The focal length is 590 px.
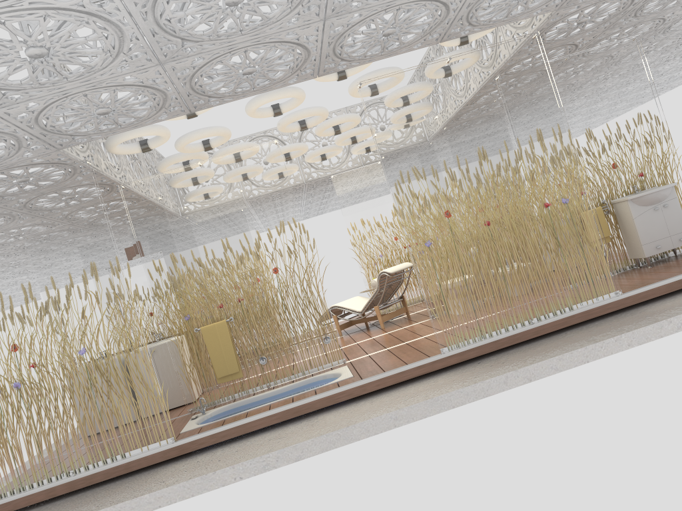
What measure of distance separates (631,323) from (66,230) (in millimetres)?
4946

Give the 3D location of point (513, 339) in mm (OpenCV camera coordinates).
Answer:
(1594, 771, 5446)

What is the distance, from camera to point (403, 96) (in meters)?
5.44

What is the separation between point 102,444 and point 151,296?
2.76m

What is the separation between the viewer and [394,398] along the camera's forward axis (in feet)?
16.4

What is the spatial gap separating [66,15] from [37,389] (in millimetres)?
3279

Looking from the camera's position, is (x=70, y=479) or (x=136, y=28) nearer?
(x=136, y=28)

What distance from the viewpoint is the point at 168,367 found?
7.06m

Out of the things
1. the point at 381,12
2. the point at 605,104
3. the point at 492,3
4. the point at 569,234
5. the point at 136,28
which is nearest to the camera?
the point at 136,28

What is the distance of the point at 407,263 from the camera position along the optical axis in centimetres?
855

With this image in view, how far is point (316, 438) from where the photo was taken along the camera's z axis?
4583 millimetres

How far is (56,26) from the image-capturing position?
5328 mm

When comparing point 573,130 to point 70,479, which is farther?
point 573,130

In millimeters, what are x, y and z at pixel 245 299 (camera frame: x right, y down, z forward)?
(-1050, 479, 6488)

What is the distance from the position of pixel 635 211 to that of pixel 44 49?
233 inches

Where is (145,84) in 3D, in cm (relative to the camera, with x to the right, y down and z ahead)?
(-147, -129, 444)

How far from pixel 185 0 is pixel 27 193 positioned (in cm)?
267

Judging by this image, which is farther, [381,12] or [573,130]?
[573,130]

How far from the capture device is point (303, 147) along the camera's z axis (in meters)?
9.41

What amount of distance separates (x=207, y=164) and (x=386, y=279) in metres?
3.04

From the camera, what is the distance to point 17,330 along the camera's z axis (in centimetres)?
509

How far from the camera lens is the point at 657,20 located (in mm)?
7467

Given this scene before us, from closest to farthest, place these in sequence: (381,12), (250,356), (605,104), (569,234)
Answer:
(381,12) < (569,234) < (250,356) < (605,104)
